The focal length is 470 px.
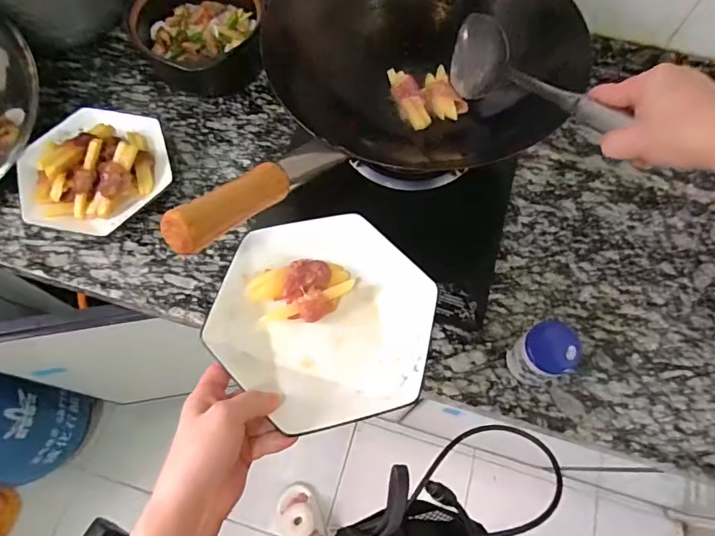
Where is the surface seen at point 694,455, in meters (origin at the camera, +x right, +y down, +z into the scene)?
(0.383, 0.213, 0.532)

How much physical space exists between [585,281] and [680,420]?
192 millimetres

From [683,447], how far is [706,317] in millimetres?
171

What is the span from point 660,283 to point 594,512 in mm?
932

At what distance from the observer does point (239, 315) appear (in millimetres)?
423

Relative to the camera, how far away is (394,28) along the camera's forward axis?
2.092 feet

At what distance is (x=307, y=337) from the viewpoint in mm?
432

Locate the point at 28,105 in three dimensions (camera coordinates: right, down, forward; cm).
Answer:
(-45.5, -22.4, 64.6)

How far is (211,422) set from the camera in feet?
1.076

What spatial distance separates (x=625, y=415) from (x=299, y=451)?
2.922 ft

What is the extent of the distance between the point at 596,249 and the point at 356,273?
0.368 metres

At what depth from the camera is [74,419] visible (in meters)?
1.157

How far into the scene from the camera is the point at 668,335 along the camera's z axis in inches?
23.03

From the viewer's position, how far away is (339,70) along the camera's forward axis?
62.2 centimetres

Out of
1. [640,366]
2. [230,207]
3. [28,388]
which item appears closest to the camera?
[230,207]

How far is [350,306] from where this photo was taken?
0.449 meters

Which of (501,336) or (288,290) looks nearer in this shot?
(288,290)

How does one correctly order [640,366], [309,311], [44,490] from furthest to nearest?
[44,490] > [640,366] > [309,311]

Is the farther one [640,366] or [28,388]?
[28,388]

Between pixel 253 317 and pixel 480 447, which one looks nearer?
pixel 253 317

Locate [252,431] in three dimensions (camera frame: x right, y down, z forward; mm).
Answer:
(-86, 133, 380)

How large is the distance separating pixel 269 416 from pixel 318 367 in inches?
2.55

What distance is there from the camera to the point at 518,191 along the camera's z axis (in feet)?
2.184
